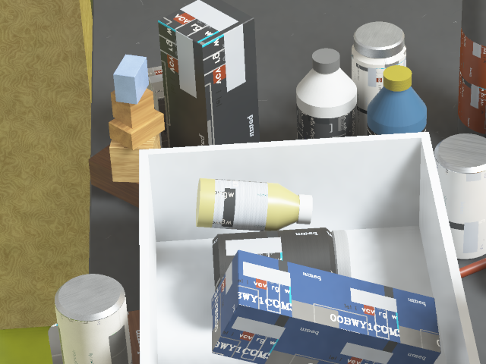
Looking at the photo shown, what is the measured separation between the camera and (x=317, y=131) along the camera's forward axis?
1.951m

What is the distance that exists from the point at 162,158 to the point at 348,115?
0.746 feet

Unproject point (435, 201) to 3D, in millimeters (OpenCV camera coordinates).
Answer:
(189, 19, 1762)

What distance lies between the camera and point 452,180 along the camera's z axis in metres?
1.812

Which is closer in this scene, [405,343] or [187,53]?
[405,343]

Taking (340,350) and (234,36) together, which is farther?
(234,36)

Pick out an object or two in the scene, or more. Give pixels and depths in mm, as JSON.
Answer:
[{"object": "bottle", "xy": [326, 99], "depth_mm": 1929}, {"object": "box", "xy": [317, 317], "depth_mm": 1611}]

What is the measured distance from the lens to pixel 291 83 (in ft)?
7.047

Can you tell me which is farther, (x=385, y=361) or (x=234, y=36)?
(x=234, y=36)

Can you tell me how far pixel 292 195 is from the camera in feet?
5.927

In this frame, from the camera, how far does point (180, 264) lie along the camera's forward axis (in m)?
1.884

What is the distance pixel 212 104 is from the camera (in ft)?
6.268

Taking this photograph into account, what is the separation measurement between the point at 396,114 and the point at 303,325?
358 mm

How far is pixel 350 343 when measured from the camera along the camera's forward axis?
162.6 centimetres

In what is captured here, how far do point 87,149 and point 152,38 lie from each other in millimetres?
668

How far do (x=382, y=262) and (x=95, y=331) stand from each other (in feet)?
1.180

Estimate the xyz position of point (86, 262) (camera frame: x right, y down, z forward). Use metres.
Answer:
(-0.265, 0.137, 3.025)

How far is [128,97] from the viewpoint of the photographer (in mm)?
1884
